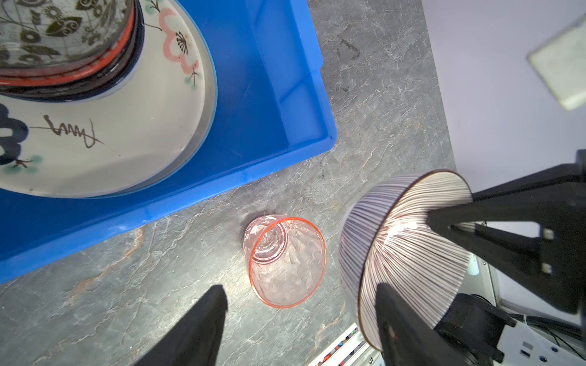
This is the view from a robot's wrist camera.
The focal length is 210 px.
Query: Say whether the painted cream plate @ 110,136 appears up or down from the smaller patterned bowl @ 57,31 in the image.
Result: Down
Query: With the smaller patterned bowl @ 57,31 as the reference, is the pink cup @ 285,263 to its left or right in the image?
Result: Right
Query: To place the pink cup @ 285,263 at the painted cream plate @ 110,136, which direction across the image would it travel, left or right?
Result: Left
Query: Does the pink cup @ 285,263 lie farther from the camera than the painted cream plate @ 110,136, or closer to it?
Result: Farther
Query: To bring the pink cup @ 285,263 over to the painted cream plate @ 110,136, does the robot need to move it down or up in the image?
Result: Up
